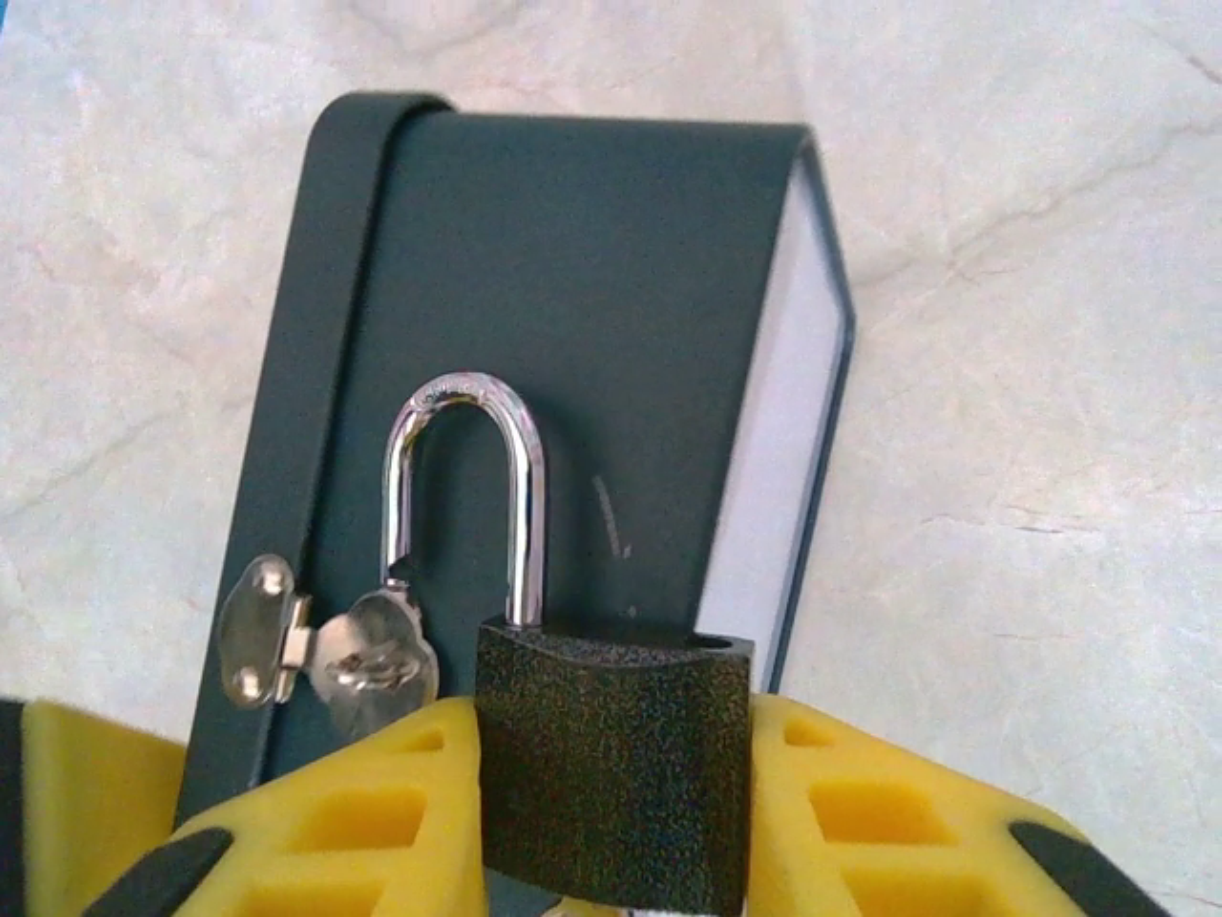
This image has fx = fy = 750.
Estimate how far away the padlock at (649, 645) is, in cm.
8.2
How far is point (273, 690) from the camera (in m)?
0.110
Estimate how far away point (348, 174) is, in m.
0.117
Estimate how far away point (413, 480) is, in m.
0.107
